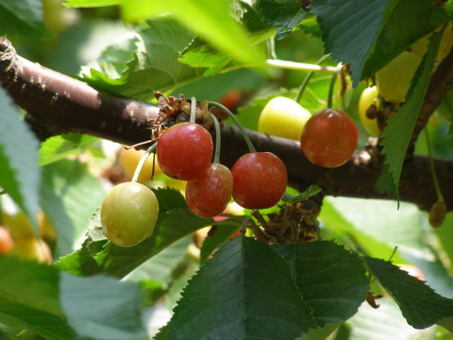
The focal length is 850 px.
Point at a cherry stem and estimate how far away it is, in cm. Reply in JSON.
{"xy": [432, 169], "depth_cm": 37.0}
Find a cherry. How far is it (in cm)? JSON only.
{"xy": [129, 213], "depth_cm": 27.2}
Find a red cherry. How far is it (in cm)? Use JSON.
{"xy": [329, 138], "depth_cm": 31.3}
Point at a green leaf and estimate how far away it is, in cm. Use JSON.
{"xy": [405, 120], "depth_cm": 29.7}
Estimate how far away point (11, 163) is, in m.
0.191
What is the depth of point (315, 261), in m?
0.295
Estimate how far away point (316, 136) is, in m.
0.315
